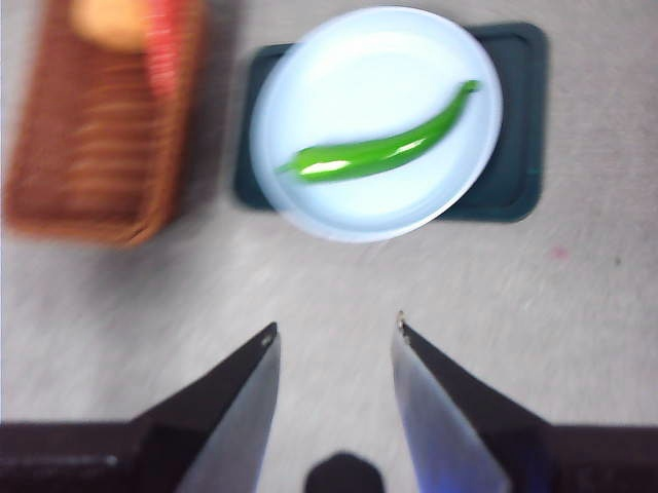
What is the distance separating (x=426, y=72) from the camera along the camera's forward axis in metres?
0.39

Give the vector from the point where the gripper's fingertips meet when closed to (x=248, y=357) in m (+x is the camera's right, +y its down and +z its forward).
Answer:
(-0.020, 0.000, -0.029)

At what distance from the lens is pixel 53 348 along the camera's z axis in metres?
0.47

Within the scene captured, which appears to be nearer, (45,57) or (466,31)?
(466,31)

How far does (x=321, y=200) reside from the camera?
395mm

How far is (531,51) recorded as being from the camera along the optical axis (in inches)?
14.28

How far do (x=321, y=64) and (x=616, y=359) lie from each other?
332 millimetres

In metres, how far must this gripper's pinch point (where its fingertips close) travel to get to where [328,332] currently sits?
0.25

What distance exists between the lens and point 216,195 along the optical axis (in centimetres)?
43.8

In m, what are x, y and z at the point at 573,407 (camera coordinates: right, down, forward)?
(0.160, 0.110, 0.316)

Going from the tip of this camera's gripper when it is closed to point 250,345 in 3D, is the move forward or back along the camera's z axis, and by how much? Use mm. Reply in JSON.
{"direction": "back", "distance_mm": 23}

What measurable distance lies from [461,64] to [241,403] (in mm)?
354

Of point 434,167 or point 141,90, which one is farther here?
point 141,90

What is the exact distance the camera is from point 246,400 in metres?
0.09

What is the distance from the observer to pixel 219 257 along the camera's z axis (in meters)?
0.42

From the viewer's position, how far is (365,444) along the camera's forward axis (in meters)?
0.35

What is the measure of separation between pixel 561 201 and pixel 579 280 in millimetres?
59

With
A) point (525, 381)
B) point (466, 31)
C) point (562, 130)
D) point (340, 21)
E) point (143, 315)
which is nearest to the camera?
point (525, 381)

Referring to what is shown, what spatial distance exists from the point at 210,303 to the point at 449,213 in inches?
8.84

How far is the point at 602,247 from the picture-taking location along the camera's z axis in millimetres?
327

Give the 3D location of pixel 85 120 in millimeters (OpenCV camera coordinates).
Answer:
(-264, -131, 490)

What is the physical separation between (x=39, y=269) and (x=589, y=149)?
0.53 meters

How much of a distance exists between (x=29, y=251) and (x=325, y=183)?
340 millimetres

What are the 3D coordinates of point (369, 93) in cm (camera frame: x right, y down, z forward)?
(2.8, -13.2, 40.5)

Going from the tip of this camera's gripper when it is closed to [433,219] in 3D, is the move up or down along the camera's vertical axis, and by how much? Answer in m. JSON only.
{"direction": "up", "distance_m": 0.047}

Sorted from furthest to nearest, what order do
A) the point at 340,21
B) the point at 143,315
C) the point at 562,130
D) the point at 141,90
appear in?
the point at 141,90 → the point at 143,315 → the point at 340,21 → the point at 562,130
